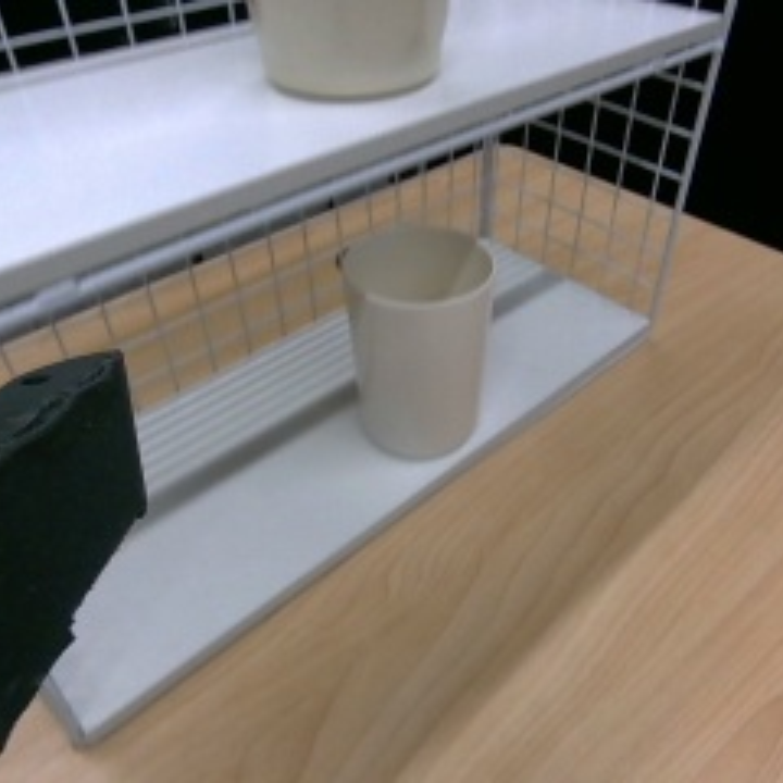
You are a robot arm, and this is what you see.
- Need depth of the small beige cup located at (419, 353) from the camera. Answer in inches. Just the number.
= 12.7
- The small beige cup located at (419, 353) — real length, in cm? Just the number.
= 11.9
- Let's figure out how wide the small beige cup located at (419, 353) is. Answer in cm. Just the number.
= 6.1
